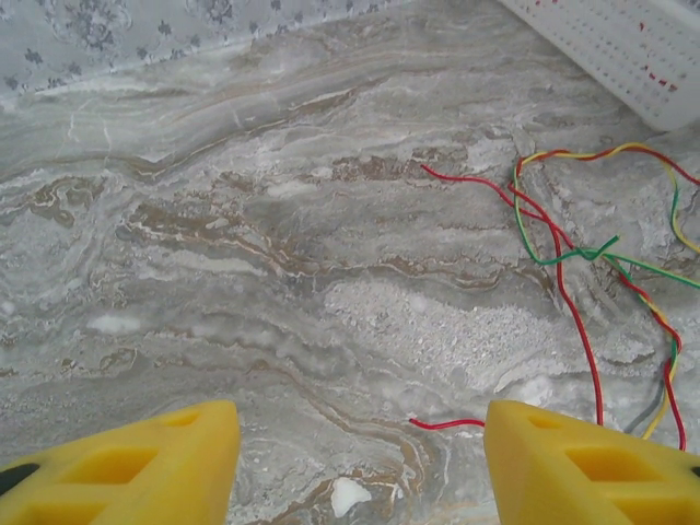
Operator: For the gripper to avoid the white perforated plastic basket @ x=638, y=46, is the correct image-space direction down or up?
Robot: down
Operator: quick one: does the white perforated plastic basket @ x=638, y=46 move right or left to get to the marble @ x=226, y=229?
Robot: left
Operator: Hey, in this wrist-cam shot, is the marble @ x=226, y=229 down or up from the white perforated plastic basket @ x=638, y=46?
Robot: down
